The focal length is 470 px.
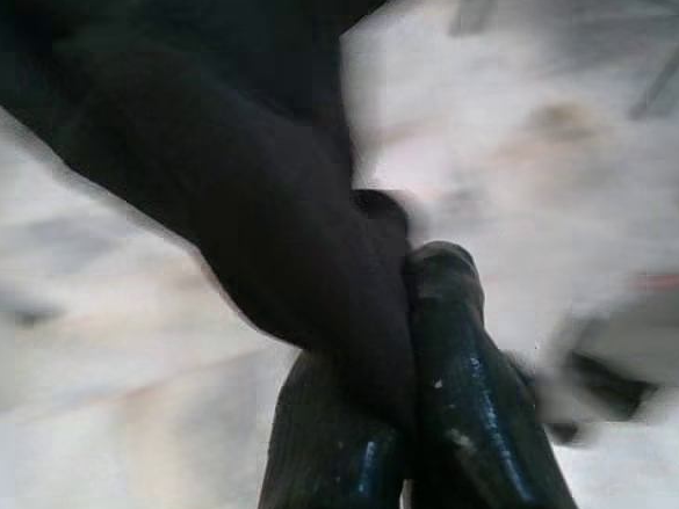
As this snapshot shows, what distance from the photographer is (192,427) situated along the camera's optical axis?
2.533ft

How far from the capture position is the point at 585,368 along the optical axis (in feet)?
1.272

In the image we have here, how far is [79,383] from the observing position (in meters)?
0.800

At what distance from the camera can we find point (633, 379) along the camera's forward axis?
14.03 inches

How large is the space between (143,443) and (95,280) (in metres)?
0.299

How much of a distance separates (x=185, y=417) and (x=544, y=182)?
2.547 ft

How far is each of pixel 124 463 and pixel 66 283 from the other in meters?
0.331

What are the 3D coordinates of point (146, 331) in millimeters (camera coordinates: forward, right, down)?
(818, -335, 134)

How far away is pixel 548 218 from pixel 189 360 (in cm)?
69.5

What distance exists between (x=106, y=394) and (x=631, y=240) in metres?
0.977

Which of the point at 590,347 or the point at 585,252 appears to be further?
the point at 585,252

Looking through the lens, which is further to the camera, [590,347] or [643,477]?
[643,477]

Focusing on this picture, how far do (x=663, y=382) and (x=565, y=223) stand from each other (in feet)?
1.865

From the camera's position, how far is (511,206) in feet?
2.818

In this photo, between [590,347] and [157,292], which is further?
[157,292]

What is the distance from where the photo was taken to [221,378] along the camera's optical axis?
0.793 metres

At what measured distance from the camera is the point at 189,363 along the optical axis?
0.802 m

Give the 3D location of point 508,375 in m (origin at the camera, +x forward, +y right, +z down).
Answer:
(0.063, 0.024, 0.017)

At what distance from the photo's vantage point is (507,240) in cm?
83.9

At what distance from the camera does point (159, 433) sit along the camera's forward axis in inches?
30.40

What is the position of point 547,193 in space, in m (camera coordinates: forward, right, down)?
(0.867, 0.397, -0.117)
